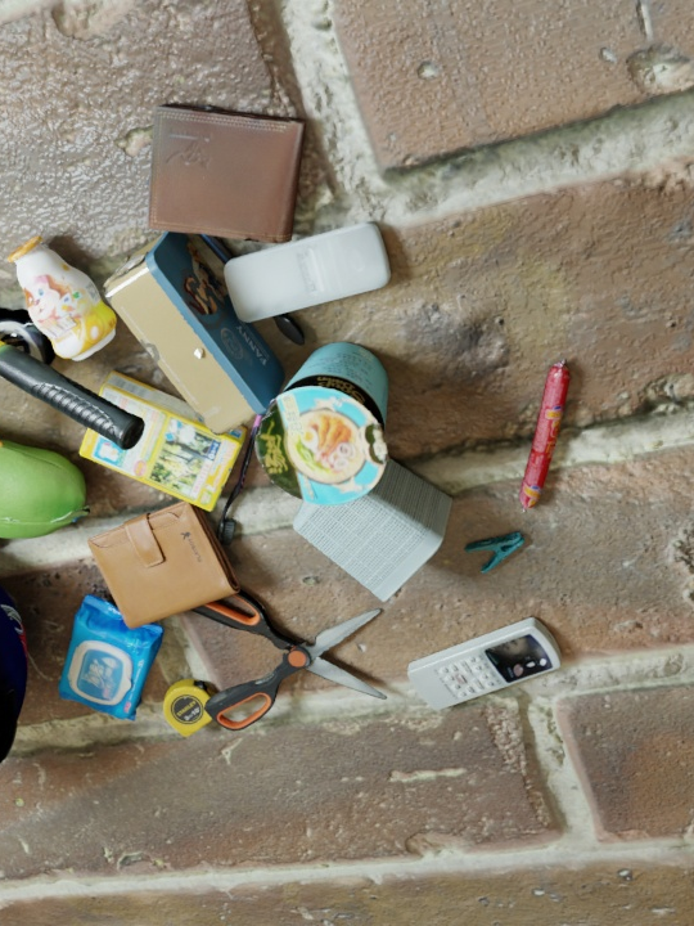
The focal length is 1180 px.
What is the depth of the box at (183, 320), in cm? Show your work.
Endpoints: (139, 251), (264, 413)
Real size ≈ 17.5 cm
Size in pixels = √((264 - 139)² + (413 - 251)²) = 205 px
Distance = focal length · real size / size in pixels = 1180 · 17.5 / 205 = 100.7 cm
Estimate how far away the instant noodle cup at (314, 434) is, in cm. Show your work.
Endpoints: (329, 343), (327, 506)
Real size ≈ 13.7 cm
Size in pixels = √((329 - 327)² + (506 - 343)²) = 163 px
Distance = focal length · real size / size in pixels = 1180 · 13.7 / 163 = 99.2 cm
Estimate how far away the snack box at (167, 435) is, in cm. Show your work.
Endpoints: (98, 392), (240, 455)
Real size ≈ 14.6 cm
Size in pixels = √((240 - 98)² + (455 - 392)²) = 155 px
Distance = focal length · real size / size in pixels = 1180 · 14.6 / 155 = 111.1 cm
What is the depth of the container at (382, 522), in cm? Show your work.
Endpoints: (303, 502), (403, 585)
Real size ≈ 11.7 cm
Size in pixels = √((403 - 303)² + (585 - 502)²) = 130 px
Distance = focal length · real size / size in pixels = 1180 · 11.7 / 130 = 106.2 cm
